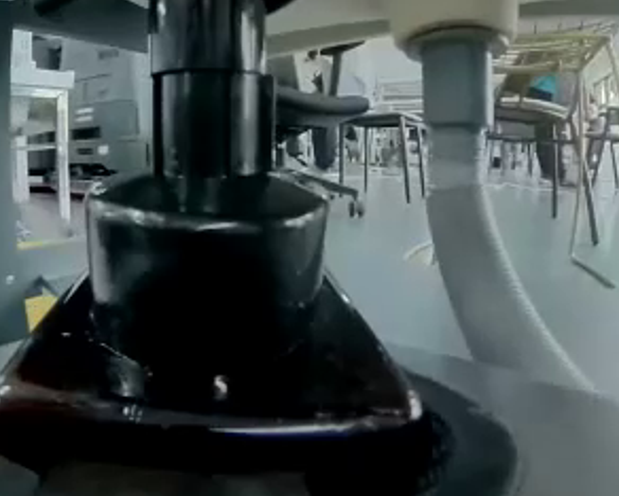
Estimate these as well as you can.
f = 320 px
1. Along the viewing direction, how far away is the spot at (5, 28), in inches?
6 inches.
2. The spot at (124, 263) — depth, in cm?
7 centimetres.
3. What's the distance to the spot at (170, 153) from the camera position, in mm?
80 millimetres.
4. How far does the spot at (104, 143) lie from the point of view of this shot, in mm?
1153 millimetres.
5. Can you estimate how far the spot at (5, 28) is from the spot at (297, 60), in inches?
58 inches.
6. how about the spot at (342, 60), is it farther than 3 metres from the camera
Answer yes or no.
No.
